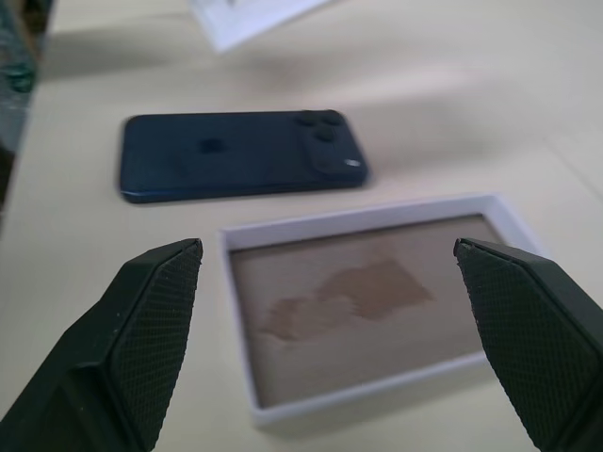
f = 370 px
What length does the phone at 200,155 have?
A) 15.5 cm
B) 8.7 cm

A

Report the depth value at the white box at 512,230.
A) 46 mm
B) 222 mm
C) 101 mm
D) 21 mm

B

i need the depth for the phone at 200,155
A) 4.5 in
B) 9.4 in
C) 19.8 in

B

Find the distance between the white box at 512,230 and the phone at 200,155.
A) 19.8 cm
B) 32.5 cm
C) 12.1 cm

A

